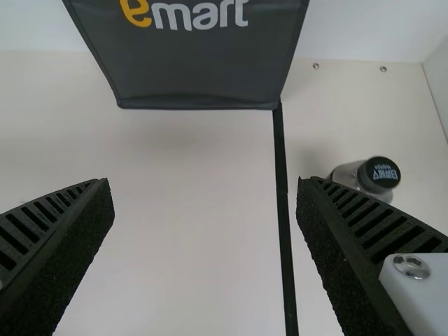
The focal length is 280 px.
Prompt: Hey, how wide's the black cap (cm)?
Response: 4.2 cm

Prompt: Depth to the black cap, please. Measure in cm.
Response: 28.9 cm

